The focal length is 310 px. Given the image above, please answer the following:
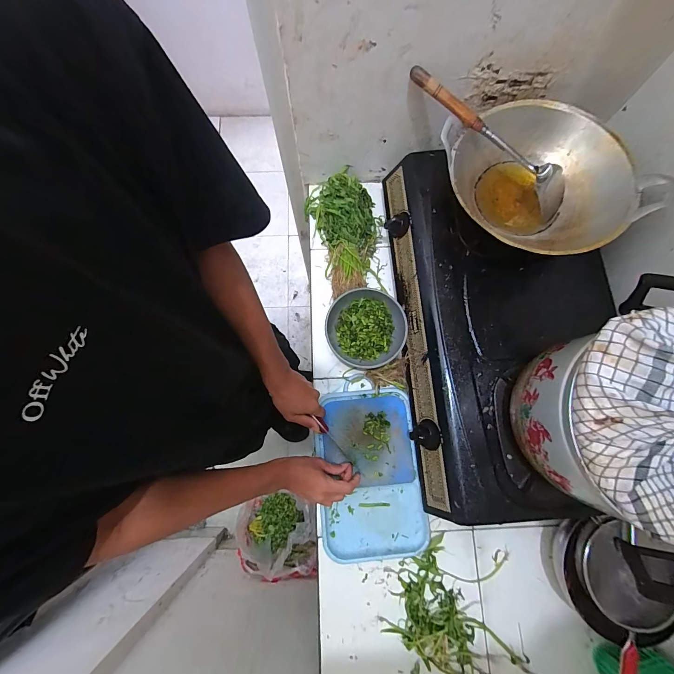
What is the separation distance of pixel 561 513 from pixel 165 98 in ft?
2.320

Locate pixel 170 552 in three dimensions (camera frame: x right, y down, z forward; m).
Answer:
(-0.578, 0.747, 1.070)

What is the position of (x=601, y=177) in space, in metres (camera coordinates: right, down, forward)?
(0.450, -0.271, 0.524)

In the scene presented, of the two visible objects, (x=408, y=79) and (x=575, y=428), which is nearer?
(x=575, y=428)

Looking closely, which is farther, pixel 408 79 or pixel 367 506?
pixel 367 506

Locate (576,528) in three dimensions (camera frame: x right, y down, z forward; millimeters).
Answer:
(403, 322, 519)

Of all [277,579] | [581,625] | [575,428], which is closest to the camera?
[575,428]

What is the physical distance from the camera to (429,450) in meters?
0.550

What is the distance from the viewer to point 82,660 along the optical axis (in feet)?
2.106

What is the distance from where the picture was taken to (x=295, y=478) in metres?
0.516

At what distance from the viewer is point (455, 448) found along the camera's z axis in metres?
0.512

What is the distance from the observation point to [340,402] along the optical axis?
619mm

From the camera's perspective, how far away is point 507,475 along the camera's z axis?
49.6cm

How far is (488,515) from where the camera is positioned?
0.489 metres

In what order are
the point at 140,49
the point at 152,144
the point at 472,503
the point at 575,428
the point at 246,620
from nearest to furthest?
the point at 140,49 → the point at 152,144 → the point at 575,428 → the point at 472,503 → the point at 246,620

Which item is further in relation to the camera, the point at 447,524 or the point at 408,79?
the point at 447,524

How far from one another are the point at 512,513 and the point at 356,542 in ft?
0.913

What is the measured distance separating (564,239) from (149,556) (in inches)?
57.26

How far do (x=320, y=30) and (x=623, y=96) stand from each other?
0.541 meters

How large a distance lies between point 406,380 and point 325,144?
0.505 metres

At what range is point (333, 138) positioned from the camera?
2.010 ft

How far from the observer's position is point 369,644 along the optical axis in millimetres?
551

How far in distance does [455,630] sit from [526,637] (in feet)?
0.420
